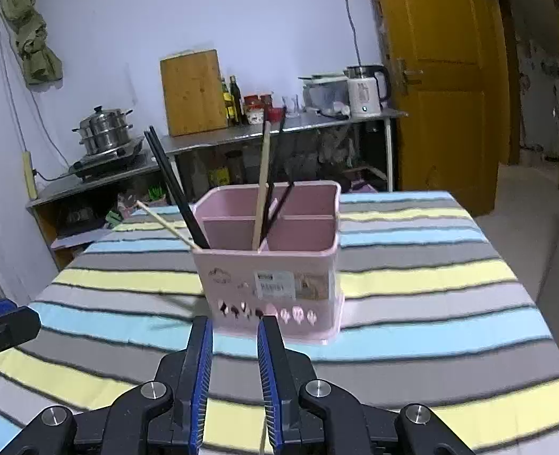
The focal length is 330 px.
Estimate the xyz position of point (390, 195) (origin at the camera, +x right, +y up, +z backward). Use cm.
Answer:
(23.2, 6.7, -65.6)

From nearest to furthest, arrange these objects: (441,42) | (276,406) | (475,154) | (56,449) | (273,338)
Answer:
(56,449)
(276,406)
(273,338)
(441,42)
(475,154)

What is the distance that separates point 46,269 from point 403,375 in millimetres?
1615

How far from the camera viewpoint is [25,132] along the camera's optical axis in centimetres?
122.6

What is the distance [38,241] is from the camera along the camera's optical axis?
1.255m

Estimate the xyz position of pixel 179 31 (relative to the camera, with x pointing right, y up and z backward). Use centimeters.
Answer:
(-49.4, 106.0, -147.0)

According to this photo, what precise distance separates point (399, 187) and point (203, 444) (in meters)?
1.694

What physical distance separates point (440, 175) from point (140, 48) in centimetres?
179.9

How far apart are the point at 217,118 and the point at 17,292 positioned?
4.284 feet

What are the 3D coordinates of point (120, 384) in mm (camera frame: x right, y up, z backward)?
(-165, -167, -289)

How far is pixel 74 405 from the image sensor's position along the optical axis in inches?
10.22

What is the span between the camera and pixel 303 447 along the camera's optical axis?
6.3 centimetres

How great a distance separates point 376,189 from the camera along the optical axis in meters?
1.655

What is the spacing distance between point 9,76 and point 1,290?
106.3 centimetres

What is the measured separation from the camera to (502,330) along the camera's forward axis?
277mm

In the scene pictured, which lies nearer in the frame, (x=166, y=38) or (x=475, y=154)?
(x=166, y=38)

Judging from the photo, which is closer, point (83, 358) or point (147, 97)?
point (83, 358)

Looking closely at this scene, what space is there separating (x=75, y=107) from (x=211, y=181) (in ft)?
2.977

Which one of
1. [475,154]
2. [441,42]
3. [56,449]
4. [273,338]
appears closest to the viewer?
[56,449]

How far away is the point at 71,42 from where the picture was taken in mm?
1334

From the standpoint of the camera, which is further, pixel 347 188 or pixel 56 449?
pixel 347 188

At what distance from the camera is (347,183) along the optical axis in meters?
1.598

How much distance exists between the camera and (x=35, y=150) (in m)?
1.308
